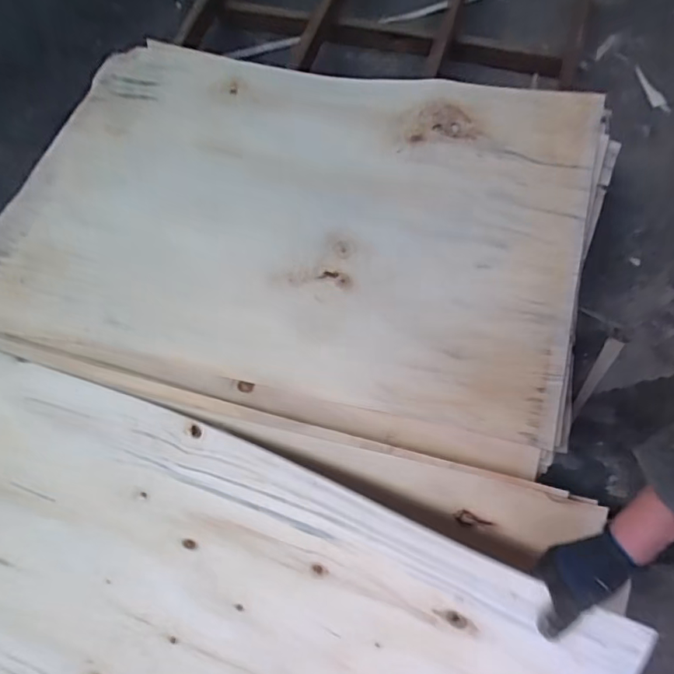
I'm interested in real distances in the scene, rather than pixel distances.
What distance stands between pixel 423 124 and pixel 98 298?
0.775m

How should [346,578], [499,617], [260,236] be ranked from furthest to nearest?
[260,236] > [346,578] > [499,617]

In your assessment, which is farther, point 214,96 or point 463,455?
point 214,96

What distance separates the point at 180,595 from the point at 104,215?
2.631ft

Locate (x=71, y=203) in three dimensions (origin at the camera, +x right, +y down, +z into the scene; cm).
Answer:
(-55.0, -26.5, 111.6)

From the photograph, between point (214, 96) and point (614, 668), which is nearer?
point (614, 668)

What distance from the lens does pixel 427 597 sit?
1.831ft

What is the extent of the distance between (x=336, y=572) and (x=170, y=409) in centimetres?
36.6

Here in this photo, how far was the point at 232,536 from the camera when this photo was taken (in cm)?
68.0

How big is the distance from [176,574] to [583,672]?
54.9 centimetres

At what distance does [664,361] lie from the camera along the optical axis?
3.453 ft

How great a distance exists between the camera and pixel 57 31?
1649 mm

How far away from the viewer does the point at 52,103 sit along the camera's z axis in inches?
62.17

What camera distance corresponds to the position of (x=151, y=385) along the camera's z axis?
2.727ft

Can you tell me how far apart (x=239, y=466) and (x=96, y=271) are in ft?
1.869

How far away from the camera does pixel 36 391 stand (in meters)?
0.840

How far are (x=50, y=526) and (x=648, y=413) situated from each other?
1149mm

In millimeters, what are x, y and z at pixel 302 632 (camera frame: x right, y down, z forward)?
(-48, 404, 604)

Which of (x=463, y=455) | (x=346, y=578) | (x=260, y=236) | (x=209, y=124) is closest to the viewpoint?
(x=346, y=578)

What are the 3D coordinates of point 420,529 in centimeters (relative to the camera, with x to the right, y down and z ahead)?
(9.8, 22.7, 52.5)

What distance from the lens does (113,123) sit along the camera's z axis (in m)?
1.234

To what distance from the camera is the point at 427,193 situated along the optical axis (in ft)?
3.463

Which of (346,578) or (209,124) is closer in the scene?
(346,578)
